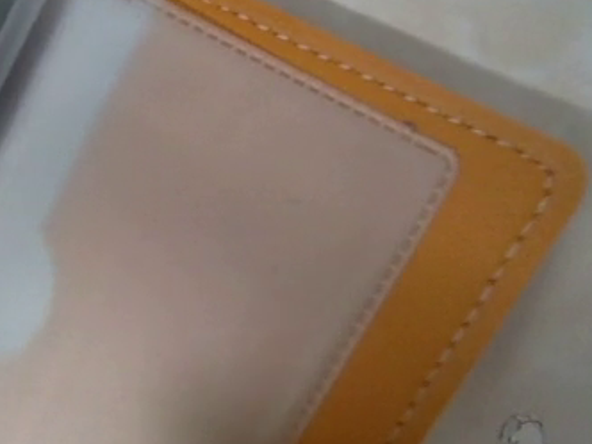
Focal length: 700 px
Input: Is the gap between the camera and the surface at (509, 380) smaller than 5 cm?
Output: no
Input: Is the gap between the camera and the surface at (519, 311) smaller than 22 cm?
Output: yes
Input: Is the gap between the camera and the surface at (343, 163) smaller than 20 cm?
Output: yes
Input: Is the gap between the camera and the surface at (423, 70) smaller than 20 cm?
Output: yes
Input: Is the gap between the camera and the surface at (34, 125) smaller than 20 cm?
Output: yes
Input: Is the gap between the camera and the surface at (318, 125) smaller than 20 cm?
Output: yes
